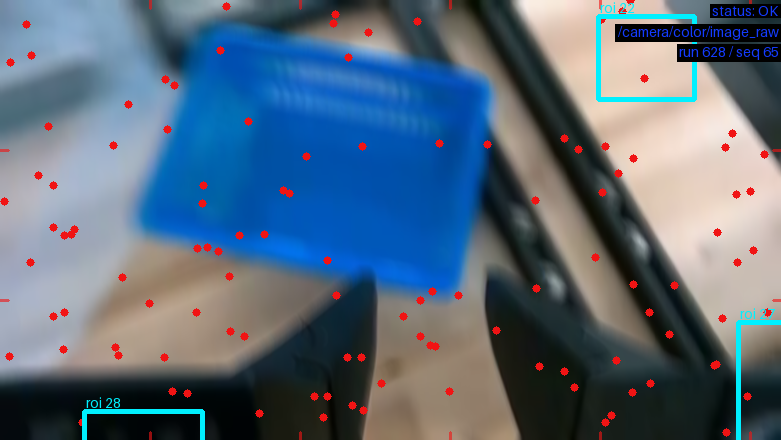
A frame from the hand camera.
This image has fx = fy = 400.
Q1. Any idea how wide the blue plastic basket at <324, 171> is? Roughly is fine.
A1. 166 mm

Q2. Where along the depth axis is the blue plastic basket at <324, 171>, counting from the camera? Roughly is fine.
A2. 256 mm

